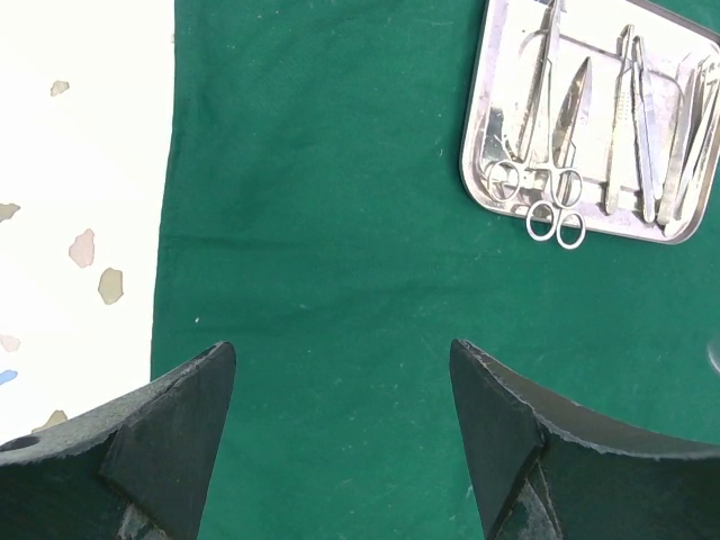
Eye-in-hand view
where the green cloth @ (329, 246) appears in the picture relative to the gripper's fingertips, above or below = above
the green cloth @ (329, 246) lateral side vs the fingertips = left
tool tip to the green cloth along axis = 4.4 inches
